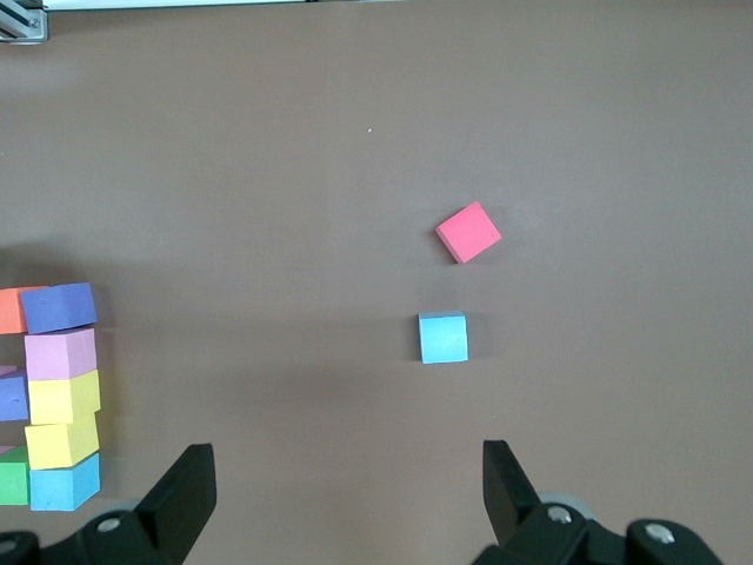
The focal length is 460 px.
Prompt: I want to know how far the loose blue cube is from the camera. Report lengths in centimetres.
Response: 59.7

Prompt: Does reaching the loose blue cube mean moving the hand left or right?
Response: right

